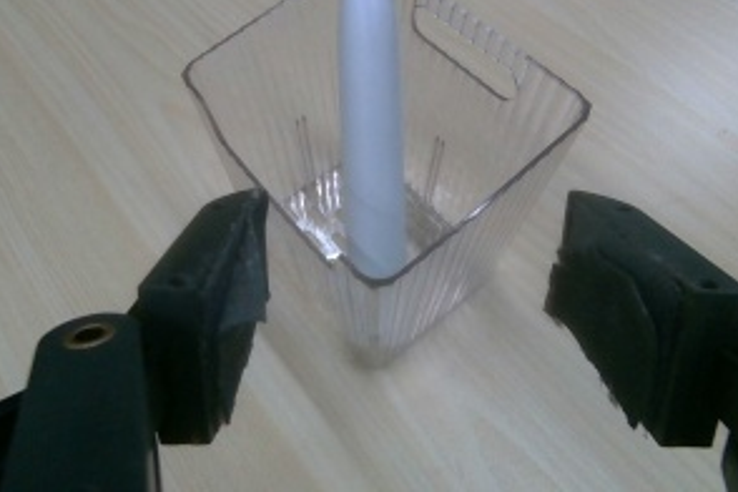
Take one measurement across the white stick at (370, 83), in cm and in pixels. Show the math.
True size ≈ 2.1 cm
Edge pixels: (339, 84), (397, 83)
Size in pixels = √((397 − 339)² + (84 − 83)²) = 58 px
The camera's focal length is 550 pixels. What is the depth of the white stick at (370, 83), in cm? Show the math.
Distance = focal length × true size ÷ size in pixels = 550 × 2.1 ÷ 58 = 19.9 cm
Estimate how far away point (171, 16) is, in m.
0.367
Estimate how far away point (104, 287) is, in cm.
25.9
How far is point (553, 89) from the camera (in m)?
0.175
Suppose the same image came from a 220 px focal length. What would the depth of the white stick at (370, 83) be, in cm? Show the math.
Distance = focal length × true size ÷ size in pixels = 220 × 2.1 ÷ 58 = 8.0 cm
